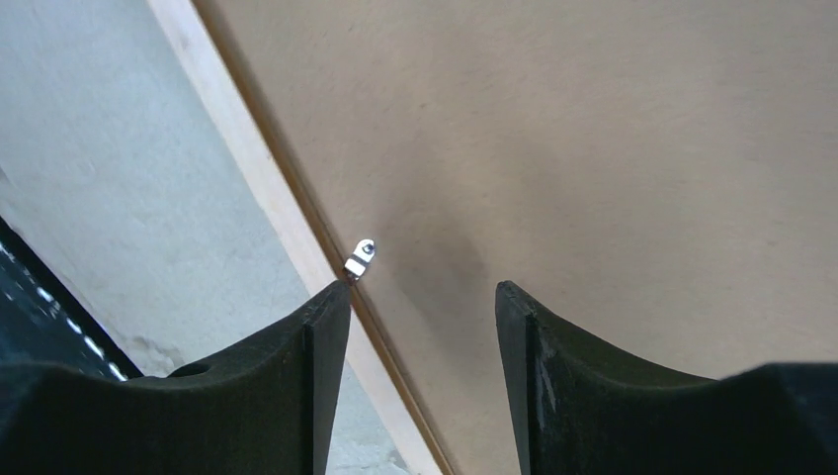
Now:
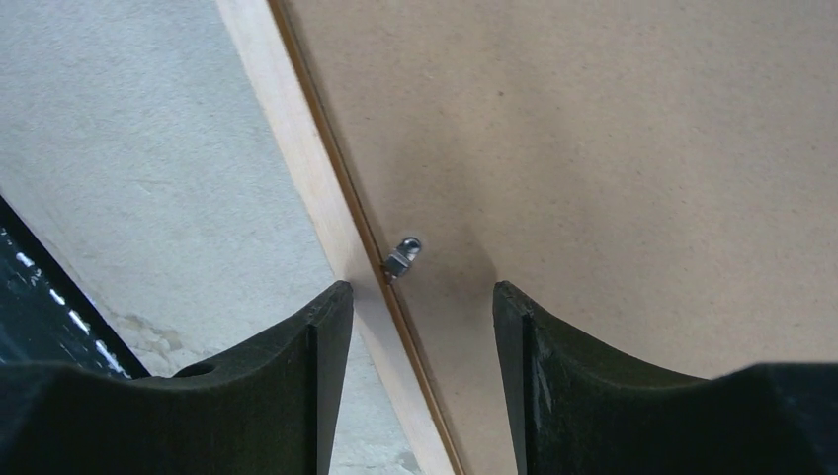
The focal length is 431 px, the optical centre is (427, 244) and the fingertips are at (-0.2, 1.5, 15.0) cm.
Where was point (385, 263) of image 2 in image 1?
[346, 267]
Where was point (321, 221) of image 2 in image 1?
[284, 233]
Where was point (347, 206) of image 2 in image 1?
[304, 218]
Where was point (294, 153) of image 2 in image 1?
[254, 176]
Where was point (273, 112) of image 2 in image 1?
[232, 141]
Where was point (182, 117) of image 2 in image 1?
[165, 156]
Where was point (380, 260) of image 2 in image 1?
[342, 265]
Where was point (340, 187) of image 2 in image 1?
[296, 201]
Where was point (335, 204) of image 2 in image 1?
[294, 217]
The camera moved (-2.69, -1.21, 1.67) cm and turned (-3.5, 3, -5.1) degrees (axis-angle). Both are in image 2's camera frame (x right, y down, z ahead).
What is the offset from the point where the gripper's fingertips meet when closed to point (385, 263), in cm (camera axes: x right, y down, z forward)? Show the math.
Match in image 1: (346, 267)
Lens distortion: small
Corrected for the turn = (346, 267) rotated by (3.5, -3, 5.1) degrees = (322, 232)
Disparity in x = 322 - 385 = -63 px
Pixels from centre = 322 - 427 = -105 px
Depth = (focal length · move right - pixels from centre · move ahead) / disparity = (431 · (-2.69) - (-105) · 1.67) / (-63) = (-1159.39 - (-175.35)) / (-63) = -984.04 / (-63) = 15.6 cm
Right of the camera = (x - centre x) · depth / focal length = (385 - 427) · 15.6 / 431 = -1.5 cm
Down from the camera = (y - centre y) · depth / focal length = (263 - 244) · 15.6 / 431 = 0.7 cm
Offset = (right, down, depth) - fingertips = (-1.5, 0.7, 15.6) - (-0.2, 1.5, 15.0) = (-1.3, -0.8, 0.6) cm
Is that point where the fingertips would close? maybe
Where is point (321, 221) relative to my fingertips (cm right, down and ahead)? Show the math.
Match in image 1: (284, 233)
Lens distortion: small
Corrected for the turn = (284, 233) rotated by (3.5, -3, 5.1) degrees = (261, 192)
Disparity in x = 261 - 321 = -60 px
Pixels from centre = 261 - 427 = -166 px
Depth = (focal length · move right - pixels from centre · move ahead) / disparity = (431 · (-2.69) - (-166) · 1.67) / (-60) = (-1159.39 - (-277.22)) / (-60) = -882.17 / (-60) = 14.7 cm
Right of the camera = (x - centre x) · depth / focal length = (321 - 427) · 14.7 / 431 = -3.6 cm
Down from the camera = (y - centre y) · depth / focal length = (221 - 244) · 14.7 / 431 = -0.8 cm
Offset = (right, down, depth) - fingertips = (-3.6, -0.8, 14.7) - (-0.2, 1.5, 15.0) = (-3.4, -2.3, -0.3) cm
Is that point where the fingertips would close? no
